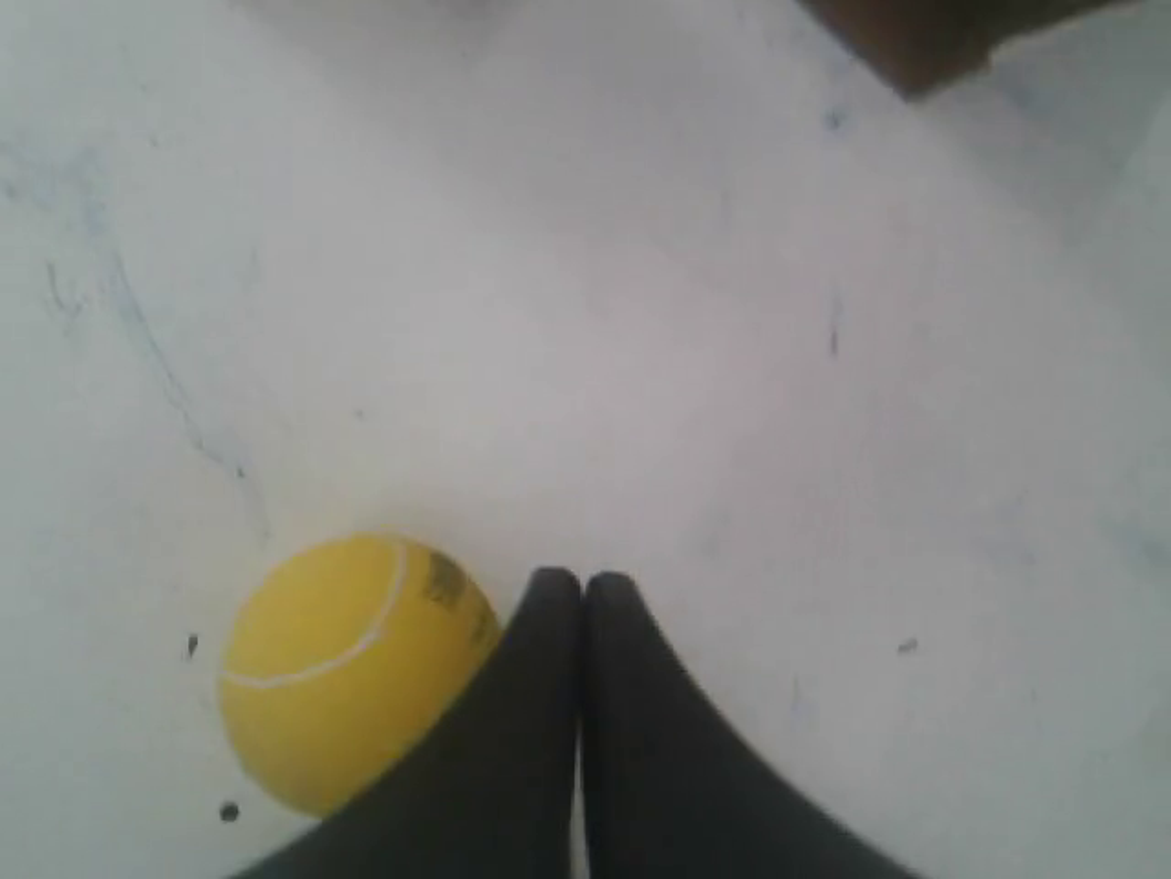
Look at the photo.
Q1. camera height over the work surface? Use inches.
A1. The camera is at 9.2 inches.

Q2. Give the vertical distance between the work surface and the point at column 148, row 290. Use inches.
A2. Its height is 0.0 inches.

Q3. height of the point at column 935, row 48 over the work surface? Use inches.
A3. It's 0.6 inches up.

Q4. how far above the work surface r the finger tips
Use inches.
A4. I'd estimate 4.8 inches.

